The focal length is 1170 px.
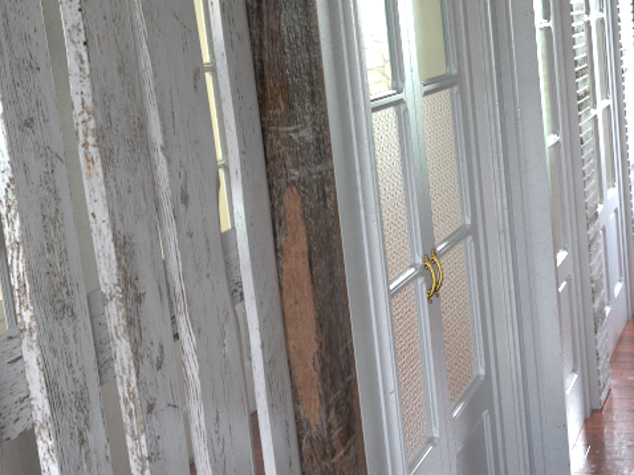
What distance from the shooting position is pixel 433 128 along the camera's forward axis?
3004 mm

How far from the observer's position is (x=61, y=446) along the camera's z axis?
4.45ft

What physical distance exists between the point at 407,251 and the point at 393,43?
1.58 feet

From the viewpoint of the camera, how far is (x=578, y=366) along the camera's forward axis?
4.85 meters

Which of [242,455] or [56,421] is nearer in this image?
[56,421]

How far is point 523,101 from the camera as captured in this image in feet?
11.2

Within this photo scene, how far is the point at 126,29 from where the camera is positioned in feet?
5.06

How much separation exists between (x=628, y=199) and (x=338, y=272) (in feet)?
15.0

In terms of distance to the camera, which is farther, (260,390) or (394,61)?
(394,61)

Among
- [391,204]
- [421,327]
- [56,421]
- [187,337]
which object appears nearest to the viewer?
[56,421]

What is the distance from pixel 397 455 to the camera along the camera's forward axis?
236 centimetres

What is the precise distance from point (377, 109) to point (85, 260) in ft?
5.77

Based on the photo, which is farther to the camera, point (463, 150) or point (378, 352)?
point (463, 150)

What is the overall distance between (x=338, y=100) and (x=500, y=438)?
5.25 ft

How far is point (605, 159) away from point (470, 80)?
9.52 ft

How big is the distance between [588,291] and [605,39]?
5.57 feet

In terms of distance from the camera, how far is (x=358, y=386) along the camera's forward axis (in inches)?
86.9

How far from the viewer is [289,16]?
197cm

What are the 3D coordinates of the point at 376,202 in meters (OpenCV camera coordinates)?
(0.11, -0.07, 2.28)

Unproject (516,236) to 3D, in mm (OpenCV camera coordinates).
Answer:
(582, -1, 3491)

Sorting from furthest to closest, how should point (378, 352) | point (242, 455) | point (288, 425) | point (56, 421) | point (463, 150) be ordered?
point (463, 150) > point (378, 352) > point (288, 425) > point (242, 455) > point (56, 421)

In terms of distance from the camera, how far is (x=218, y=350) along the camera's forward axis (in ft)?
5.76

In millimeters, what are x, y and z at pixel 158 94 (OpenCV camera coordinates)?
(-220, -197, 1618)
